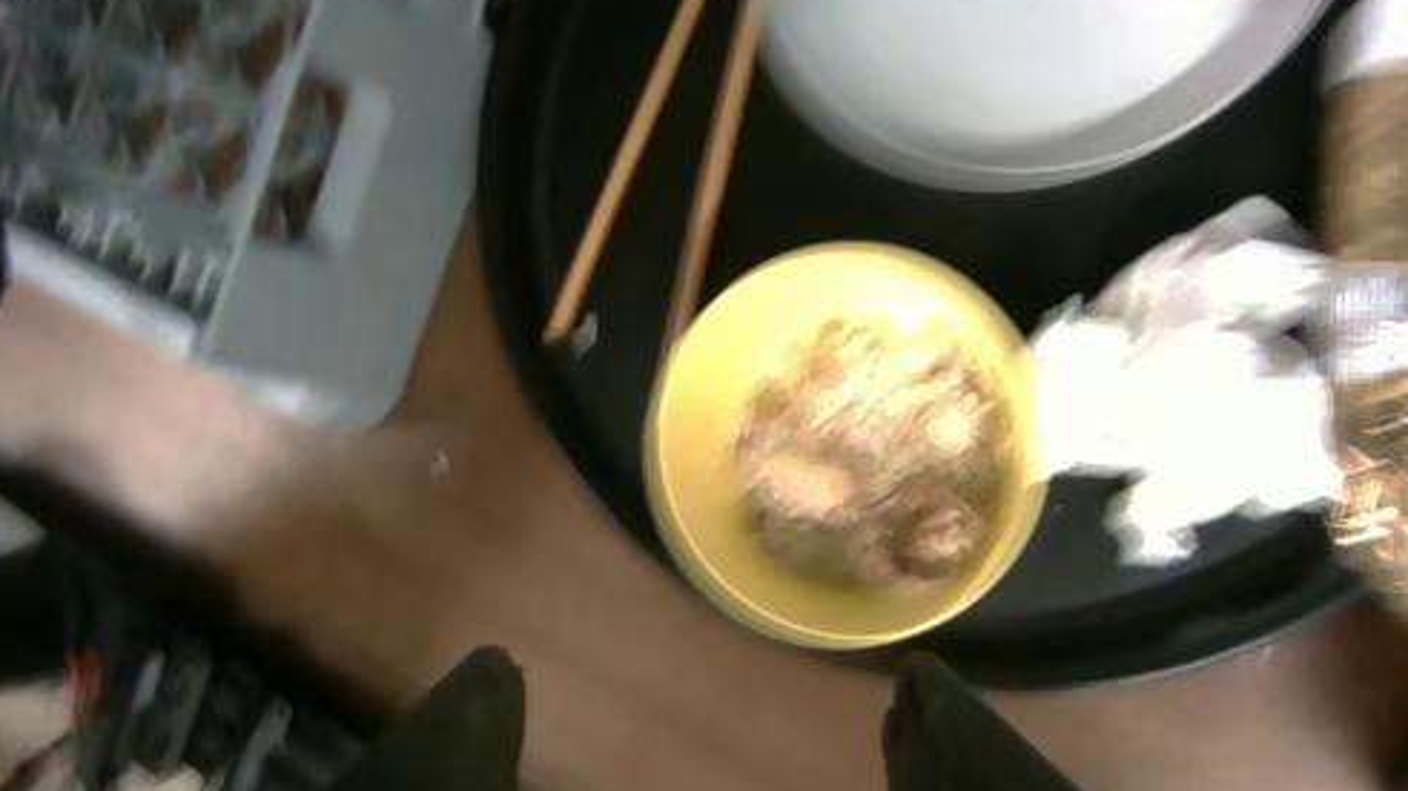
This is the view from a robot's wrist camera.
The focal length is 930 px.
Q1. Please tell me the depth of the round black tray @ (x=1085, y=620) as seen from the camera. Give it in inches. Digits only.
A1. 11.9

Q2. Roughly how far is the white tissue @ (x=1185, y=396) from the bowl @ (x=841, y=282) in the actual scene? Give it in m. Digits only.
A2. 0.108

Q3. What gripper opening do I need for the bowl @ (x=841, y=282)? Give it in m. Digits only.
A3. 0.119

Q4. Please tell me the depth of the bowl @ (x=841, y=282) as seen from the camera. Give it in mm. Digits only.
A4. 307

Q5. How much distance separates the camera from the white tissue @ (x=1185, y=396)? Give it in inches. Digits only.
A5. 10.6

